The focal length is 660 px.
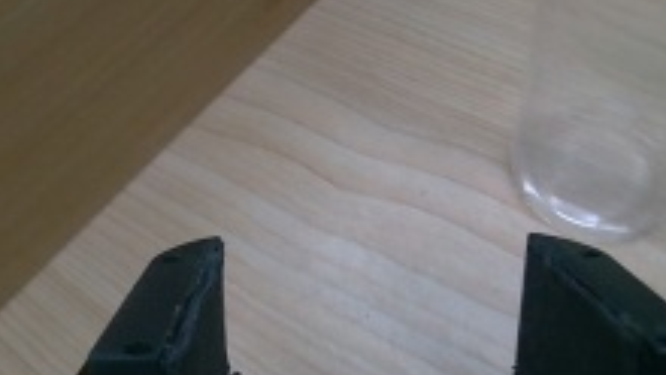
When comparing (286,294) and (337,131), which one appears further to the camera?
(337,131)

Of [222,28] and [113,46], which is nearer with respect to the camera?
[113,46]

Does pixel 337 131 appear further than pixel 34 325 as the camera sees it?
Yes

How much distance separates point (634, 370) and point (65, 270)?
6.10 inches

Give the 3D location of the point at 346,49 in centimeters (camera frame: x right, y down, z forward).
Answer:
(0.5, -4.7, 23.0)

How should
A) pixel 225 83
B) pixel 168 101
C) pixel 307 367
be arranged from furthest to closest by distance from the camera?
1. pixel 225 83
2. pixel 168 101
3. pixel 307 367

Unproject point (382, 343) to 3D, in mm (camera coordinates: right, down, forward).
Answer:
(13, 40, 166)

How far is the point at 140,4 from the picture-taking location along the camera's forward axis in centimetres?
17.0

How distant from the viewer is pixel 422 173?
0.20 meters

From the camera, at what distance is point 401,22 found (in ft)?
0.78

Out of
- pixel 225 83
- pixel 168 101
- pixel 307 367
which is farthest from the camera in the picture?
pixel 225 83

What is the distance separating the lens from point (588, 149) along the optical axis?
159mm

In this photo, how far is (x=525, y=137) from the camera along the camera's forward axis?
0.18 metres

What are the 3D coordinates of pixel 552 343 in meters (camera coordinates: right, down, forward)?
(0.029, 0.021, 0.088)

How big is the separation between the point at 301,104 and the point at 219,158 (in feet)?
0.11

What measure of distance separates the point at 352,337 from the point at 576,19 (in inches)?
3.55

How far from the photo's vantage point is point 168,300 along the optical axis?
80 mm

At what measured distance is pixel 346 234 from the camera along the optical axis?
0.609 ft

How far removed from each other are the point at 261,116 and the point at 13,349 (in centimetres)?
10.0

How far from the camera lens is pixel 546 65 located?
15.3 cm

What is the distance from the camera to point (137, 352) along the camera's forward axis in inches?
2.73

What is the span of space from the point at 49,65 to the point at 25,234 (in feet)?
0.15
